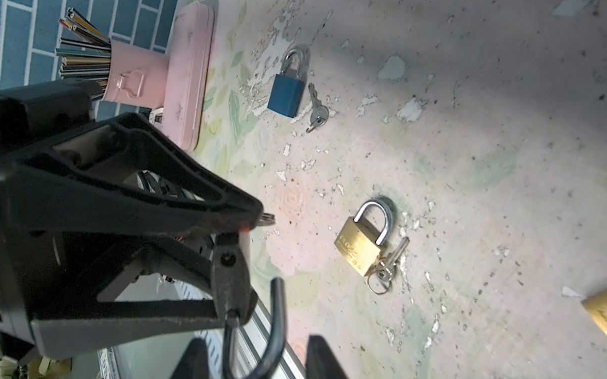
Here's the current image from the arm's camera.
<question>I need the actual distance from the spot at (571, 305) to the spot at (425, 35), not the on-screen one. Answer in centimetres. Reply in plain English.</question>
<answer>The distance from the spot at (571, 305) to the spot at (425, 35) is 16.9 cm.</answer>
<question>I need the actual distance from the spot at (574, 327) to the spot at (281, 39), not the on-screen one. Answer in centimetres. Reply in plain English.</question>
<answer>The distance from the spot at (574, 327) to the spot at (281, 39) is 31.1 cm.</answer>
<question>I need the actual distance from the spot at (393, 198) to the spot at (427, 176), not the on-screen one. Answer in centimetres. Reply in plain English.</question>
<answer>The distance from the spot at (393, 198) to the spot at (427, 176) is 2.9 cm.</answer>
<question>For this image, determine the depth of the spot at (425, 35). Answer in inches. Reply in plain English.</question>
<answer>In camera coordinates, the spot at (425, 35) has a depth of 9.8 in.</answer>
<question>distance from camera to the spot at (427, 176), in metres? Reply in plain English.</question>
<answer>The spot at (427, 176) is at a depth of 0.246 m.</answer>
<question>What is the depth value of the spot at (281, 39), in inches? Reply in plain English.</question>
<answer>From the viewpoint of this photo, the spot at (281, 39) is 14.1 in away.</answer>
